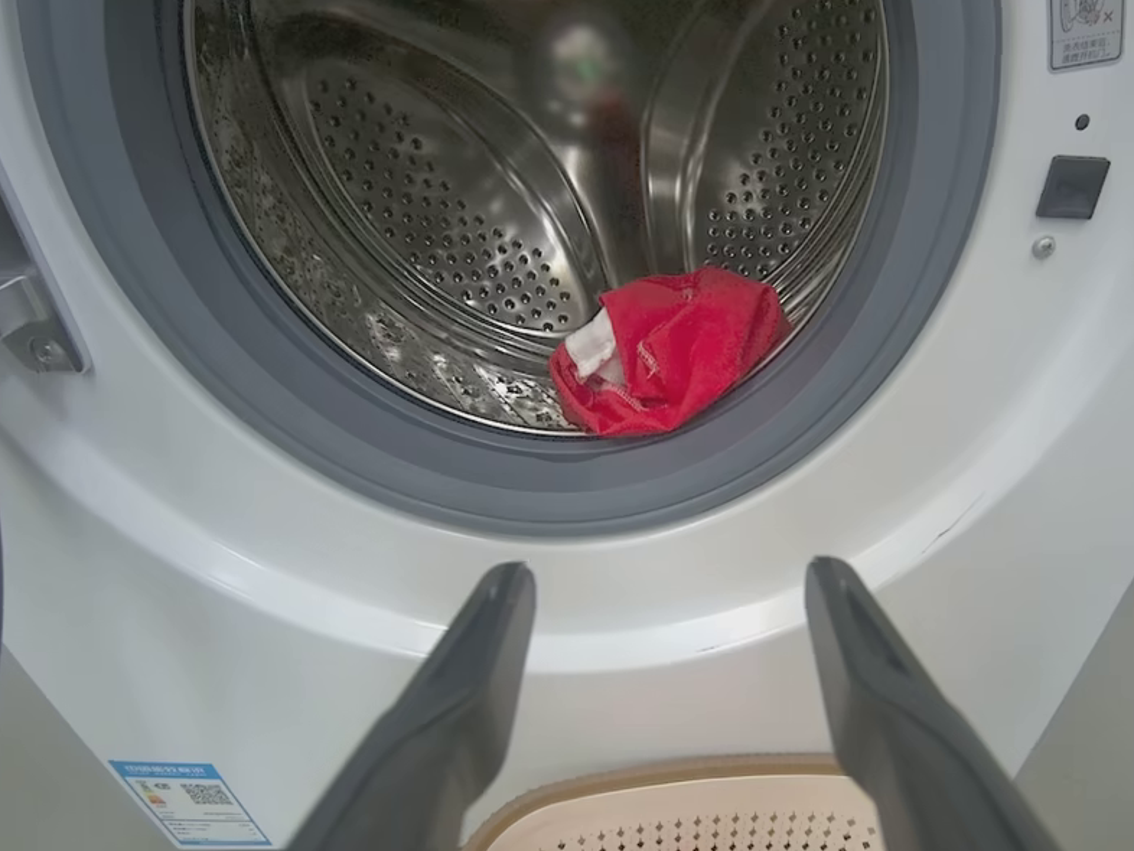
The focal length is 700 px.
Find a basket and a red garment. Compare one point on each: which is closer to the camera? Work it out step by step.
Basket: pixel (670, 828), depth ≈ 44.8 cm
Red garment: pixel (670, 348), depth ≈ 37.9 cm
Compare the depths: 37.9 < 44.8
Closer: red garment
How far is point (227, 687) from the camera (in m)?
0.384
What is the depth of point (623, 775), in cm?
42.2
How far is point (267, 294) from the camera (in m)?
0.319
